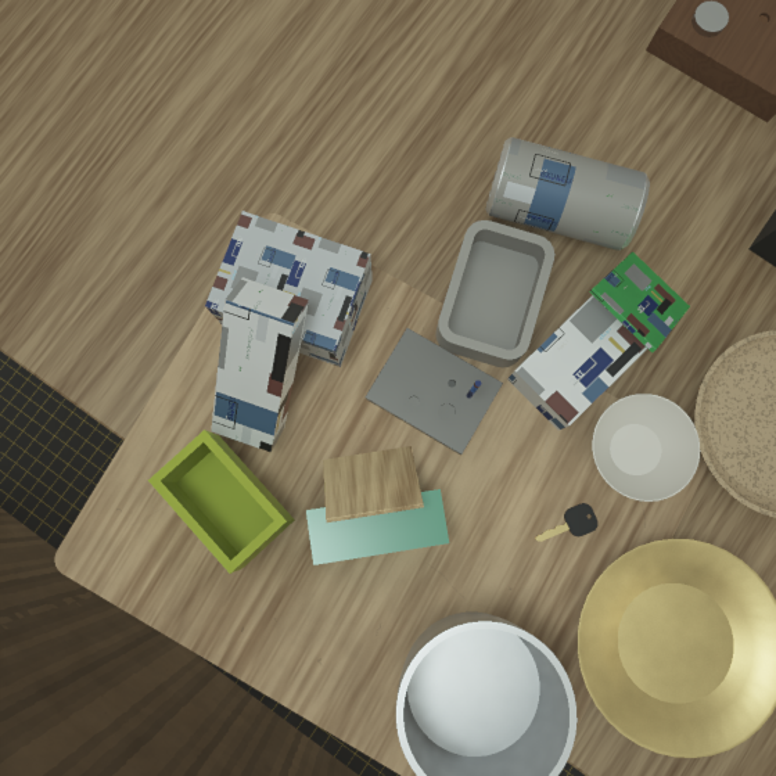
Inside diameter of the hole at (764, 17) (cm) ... 1.0
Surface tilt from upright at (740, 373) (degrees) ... 89
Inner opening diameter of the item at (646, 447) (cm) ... 8.4
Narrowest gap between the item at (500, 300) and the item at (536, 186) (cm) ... 0.9
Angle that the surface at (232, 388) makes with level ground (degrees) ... 48
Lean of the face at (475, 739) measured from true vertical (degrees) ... 90
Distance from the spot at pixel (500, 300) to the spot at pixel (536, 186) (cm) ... 9.9
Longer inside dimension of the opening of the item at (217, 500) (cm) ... 8.2
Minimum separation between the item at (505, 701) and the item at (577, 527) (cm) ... 6.9
